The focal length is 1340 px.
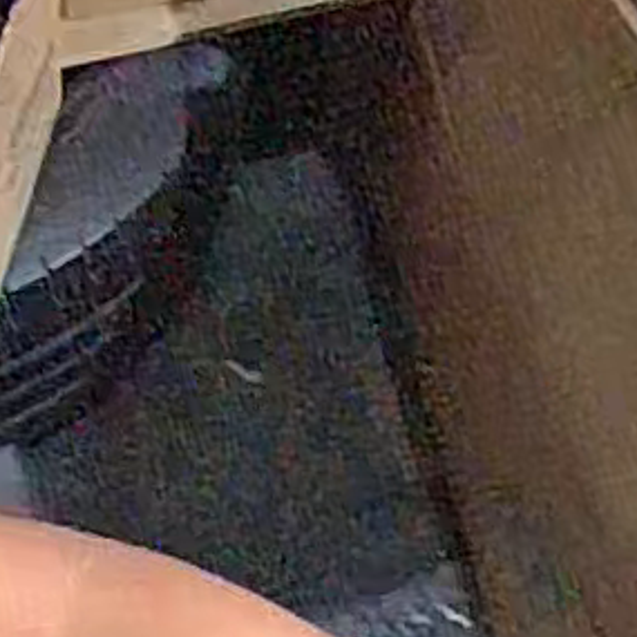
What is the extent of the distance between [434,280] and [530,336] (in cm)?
7.0

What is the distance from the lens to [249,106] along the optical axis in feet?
2.778

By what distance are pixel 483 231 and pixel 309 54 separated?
0.527ft

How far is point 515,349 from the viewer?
0.807m

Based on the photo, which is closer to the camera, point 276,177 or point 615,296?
point 615,296

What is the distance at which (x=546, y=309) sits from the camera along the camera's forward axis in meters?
0.774

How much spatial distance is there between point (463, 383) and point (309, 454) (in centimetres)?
10.3

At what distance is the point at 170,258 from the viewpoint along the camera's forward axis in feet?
2.685

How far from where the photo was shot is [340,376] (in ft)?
2.741

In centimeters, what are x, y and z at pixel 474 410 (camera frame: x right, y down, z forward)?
(9.4, 5.6, 82.6)

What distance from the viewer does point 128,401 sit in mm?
811

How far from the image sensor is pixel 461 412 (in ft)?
2.711

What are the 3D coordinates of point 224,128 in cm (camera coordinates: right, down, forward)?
(-5.9, -11.9, 84.6)

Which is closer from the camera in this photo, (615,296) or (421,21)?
(615,296)

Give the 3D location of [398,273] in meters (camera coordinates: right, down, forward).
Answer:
(0.048, -0.027, 0.828)

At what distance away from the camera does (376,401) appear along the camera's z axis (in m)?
0.840

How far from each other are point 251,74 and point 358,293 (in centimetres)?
15.5

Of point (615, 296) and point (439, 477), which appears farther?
point (439, 477)

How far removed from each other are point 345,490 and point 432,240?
0.163 meters

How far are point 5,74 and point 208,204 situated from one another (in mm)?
253

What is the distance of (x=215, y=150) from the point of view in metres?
0.843
